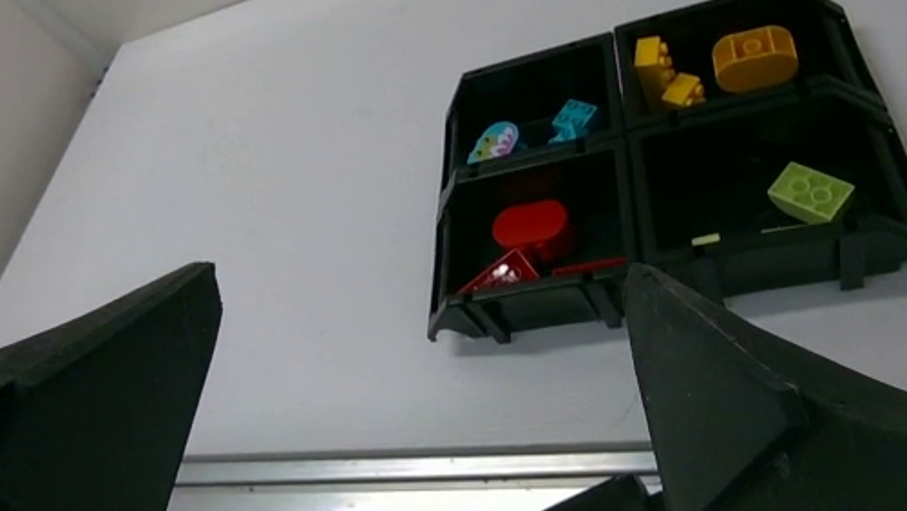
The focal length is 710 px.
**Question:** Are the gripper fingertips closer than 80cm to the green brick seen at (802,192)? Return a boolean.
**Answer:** True

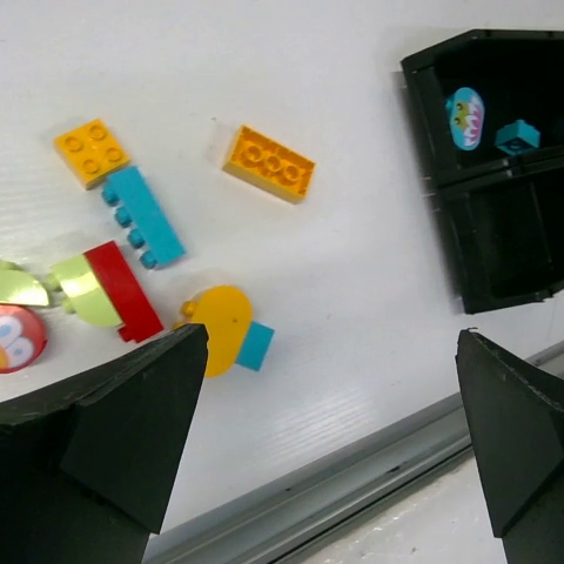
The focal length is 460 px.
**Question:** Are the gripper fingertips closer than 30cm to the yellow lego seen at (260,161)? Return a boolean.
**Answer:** True

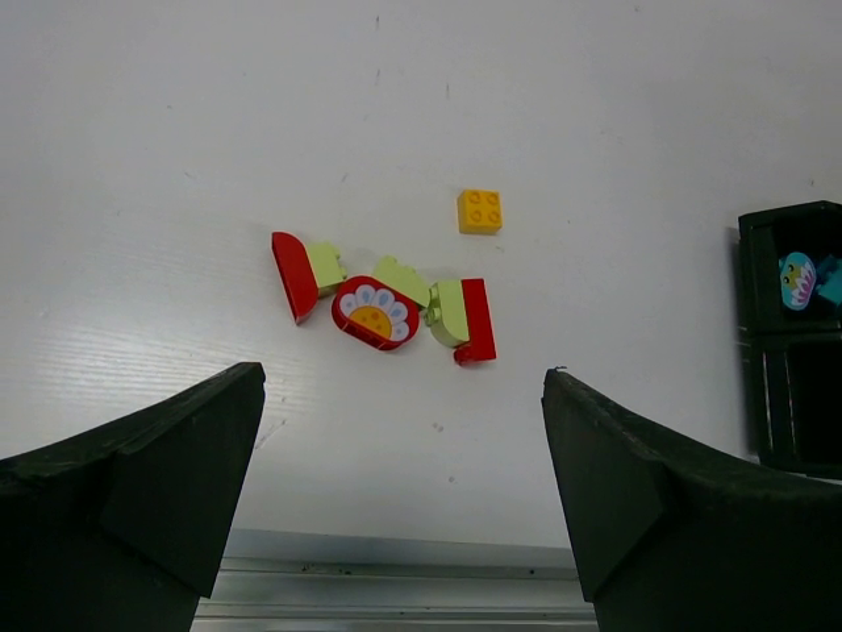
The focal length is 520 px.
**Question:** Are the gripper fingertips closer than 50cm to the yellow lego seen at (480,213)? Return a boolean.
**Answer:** True

